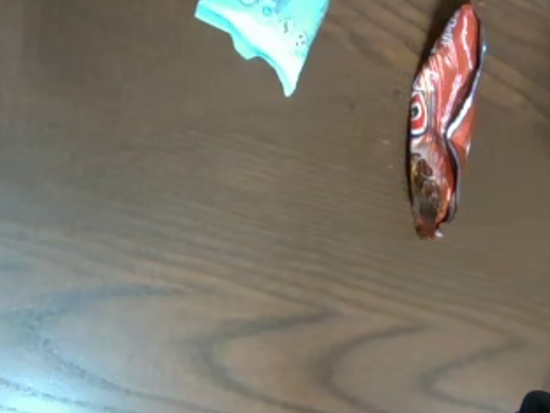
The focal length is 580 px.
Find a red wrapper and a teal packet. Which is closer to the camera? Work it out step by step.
Red wrapper: pixel (439, 129), depth ≈ 41.4 cm
Teal packet: pixel (263, 4), depth ≈ 33.4 cm
Compare the depths: 33.4 < 41.4
Closer to the camera: teal packet
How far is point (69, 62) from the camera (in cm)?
33.2
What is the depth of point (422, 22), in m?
0.412
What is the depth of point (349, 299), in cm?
42.1
